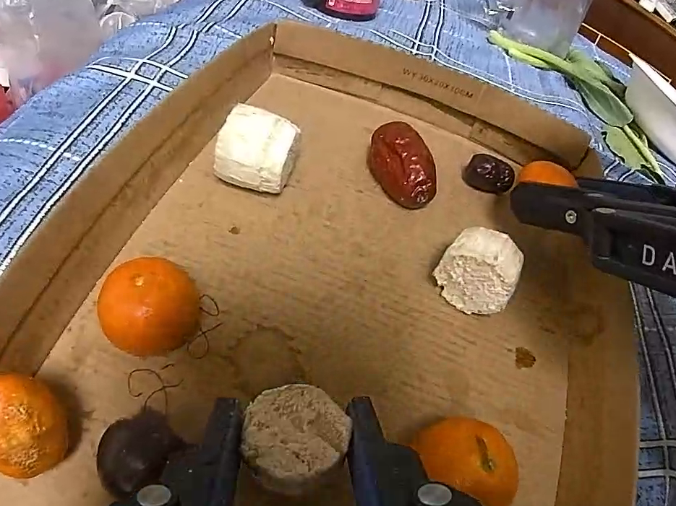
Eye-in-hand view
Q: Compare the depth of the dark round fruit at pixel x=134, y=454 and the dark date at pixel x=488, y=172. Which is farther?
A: The dark date
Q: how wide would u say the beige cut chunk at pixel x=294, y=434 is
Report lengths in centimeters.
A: 2.7cm
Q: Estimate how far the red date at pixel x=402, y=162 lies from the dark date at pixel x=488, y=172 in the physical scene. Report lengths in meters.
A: 0.053m
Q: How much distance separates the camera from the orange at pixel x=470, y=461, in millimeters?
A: 107mm
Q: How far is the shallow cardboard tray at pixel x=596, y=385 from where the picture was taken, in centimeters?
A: 14.3cm
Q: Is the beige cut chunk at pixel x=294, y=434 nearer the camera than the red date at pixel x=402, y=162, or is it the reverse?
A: The beige cut chunk
